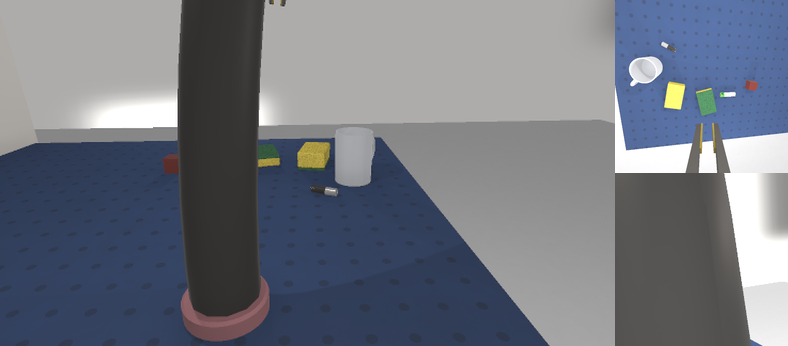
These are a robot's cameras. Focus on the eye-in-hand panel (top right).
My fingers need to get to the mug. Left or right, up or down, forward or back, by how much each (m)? 0.22 to the left, 0.01 up and 0.30 forward
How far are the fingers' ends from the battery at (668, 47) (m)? 0.35
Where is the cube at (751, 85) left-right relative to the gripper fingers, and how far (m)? 0.18 to the right
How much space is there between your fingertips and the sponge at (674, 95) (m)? 0.30
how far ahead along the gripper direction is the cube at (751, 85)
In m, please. 0.33
